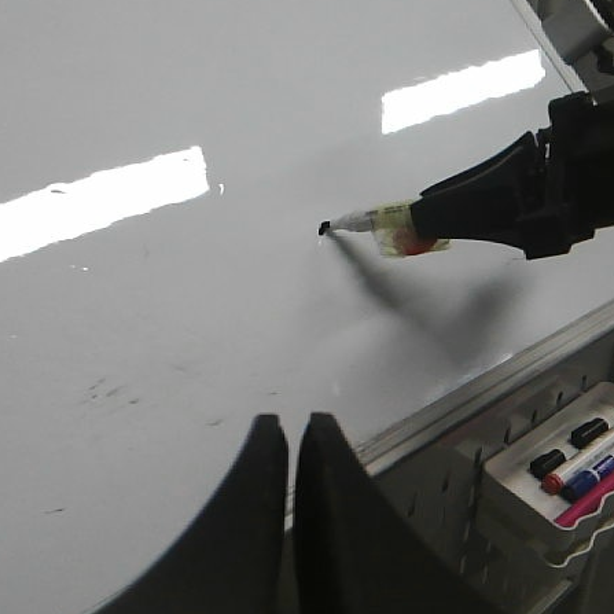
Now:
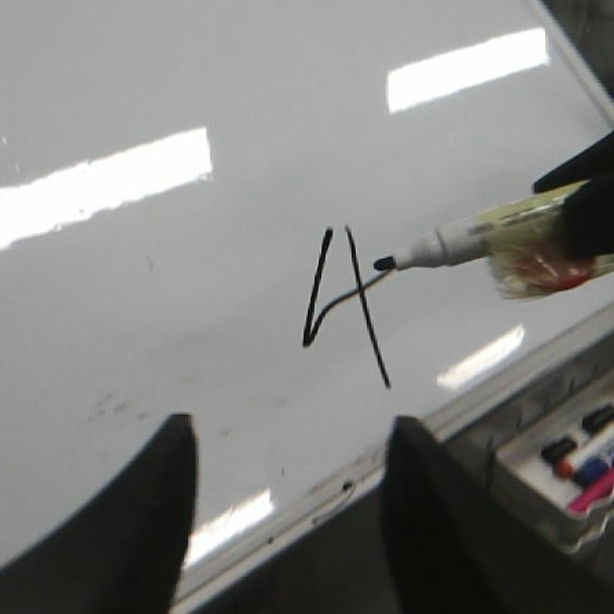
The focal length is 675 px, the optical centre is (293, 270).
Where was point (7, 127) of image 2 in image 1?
[10, 116]
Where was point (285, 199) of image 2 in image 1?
[280, 198]
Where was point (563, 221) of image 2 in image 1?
moved
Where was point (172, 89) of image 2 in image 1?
[173, 88]
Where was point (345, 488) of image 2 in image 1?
hidden
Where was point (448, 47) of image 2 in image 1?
[441, 62]
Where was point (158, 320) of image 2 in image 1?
[153, 308]
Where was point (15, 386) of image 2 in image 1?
[9, 366]
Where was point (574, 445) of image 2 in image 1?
[562, 459]
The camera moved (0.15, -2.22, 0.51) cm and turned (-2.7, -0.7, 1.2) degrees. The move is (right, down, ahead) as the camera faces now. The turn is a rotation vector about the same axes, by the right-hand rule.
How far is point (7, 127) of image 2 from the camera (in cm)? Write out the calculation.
In image 1: (10, 116)
Lens distortion: small
Corrected for the turn = (10, 116) rotated by (2.7, 0.7, -1.2) degrees = (13, 89)
Shift in y = 89 - 127 = -38 px
Pixels from centre = 89 - 270 = -181 px
Depth = (focal length * move down - pixels from centre * move ahead) / shift = (675 * (-2.22) - (-181) * 0.51) / (-38) = (-1498.5 - (-92.31)) / (-38) = -1406.19 / (-38) = 37.0 cm
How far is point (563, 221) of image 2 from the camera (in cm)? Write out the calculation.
In image 1: it moved, so can't triangulate
Estimated depth: about 23.1 cm
